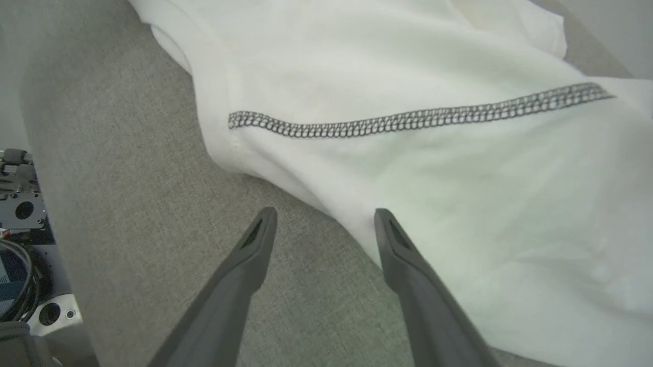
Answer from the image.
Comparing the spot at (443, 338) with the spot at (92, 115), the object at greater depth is the spot at (92, 115).
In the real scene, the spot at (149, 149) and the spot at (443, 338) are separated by 0.161 m, point to point.
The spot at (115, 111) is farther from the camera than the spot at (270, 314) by 0.026 m.
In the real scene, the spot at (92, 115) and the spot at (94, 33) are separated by 0.063 m, point to point.
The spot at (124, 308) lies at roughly 0.125 m from the camera.
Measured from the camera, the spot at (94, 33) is 0.160 m away.
